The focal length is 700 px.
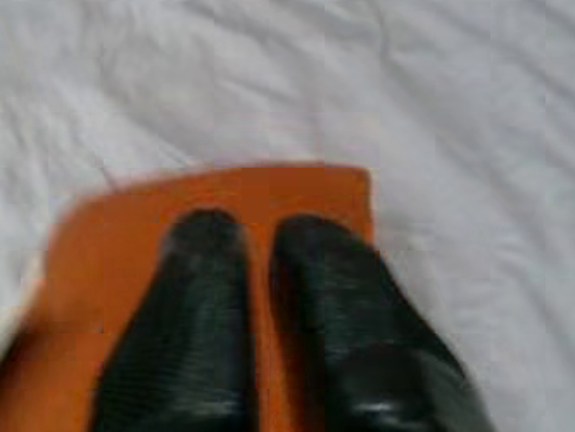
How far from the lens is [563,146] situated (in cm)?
52.2

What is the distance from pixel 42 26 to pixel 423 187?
1.690 ft

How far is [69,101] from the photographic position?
67.7cm

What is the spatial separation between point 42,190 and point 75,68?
19.1 centimetres

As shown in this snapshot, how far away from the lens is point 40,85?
706mm

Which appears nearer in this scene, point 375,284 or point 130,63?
point 375,284

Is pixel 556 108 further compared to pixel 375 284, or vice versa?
pixel 556 108

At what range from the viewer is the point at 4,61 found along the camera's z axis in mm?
752

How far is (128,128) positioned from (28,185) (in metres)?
0.104

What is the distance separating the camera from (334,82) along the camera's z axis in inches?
24.91

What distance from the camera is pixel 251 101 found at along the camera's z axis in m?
0.633

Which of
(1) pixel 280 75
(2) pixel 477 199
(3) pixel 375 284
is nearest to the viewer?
(3) pixel 375 284

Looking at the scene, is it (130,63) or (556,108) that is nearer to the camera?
(556,108)

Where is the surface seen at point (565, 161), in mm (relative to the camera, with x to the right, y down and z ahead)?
(193, -39, 511)

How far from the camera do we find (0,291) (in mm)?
507

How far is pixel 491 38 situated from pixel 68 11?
48.4 cm

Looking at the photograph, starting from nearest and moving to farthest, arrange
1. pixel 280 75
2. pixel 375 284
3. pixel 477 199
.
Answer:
pixel 375 284 < pixel 477 199 < pixel 280 75

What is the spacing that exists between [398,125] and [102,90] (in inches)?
11.69

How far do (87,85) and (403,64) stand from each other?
12.28 inches

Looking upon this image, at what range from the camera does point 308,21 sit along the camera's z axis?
2.321ft

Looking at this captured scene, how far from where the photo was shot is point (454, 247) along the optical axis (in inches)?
18.69

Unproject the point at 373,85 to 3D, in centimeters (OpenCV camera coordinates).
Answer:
(7.4, -11.4, 61.8)

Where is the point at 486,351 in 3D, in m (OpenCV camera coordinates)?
(0.112, 0.077, 0.415)
